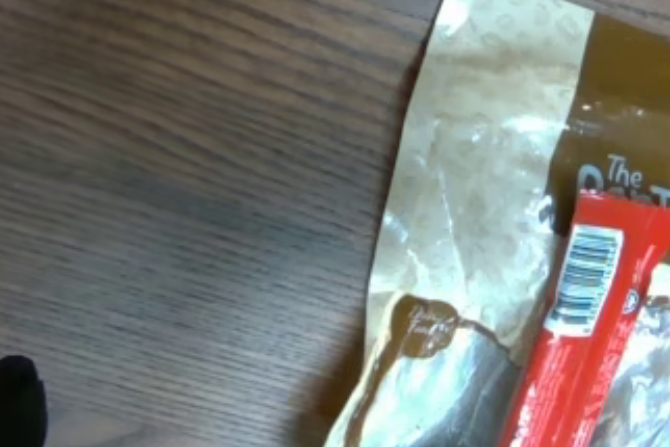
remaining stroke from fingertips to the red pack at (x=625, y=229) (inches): 3.4
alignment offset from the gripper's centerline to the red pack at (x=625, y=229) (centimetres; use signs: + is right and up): [6.5, -2.7]
